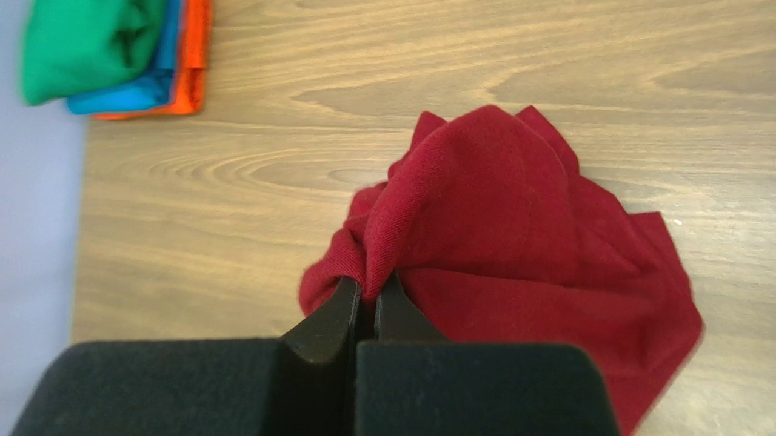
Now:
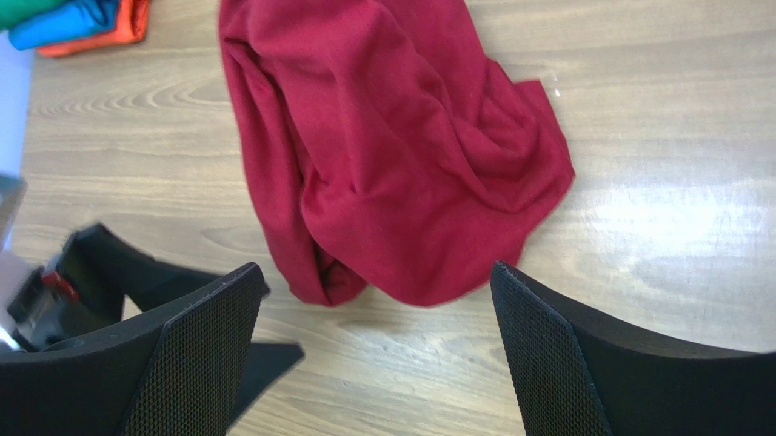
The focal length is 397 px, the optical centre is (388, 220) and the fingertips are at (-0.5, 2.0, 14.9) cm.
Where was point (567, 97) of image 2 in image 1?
[689, 226]
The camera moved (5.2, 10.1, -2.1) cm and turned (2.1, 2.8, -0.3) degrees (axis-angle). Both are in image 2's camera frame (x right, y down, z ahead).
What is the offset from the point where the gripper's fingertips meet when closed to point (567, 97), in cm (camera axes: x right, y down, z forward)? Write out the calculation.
In image 1: (689, 226)
Lens distortion: small
With the camera's turn undone = (689, 226) rotated by (-2.1, -2.8, 0.3) degrees = (660, 242)
Disparity in y = 242 − 97 = 145 px
Pixels from centre = 242 − 220 = 22 px
Depth = (focal length × move down − pixels from centre × move ahead) / disparity = (397 × 10.1 − 22 × (-2.1)) / 145 = (4009.7 − (-46.2)) / 145 = 4055.9 / 145 = 28.0 cm
Right of the camera = (x − centre x) × depth / focal length = (567 − 388) × 28.0 / 397 = 12.6 cm
Down from the camera = (y − centre y) × depth / focal length = (97 − 220) × 28.0 / 397 = -8.7 cm
From the fingertips = (right, down, depth) − fingertips = (12.6, -8.7, 28.0) − (-0.5, 2.0, 14.9) = (13.1, -10.7, 13.1) cm
Would the fingertips close on that exact spot? no
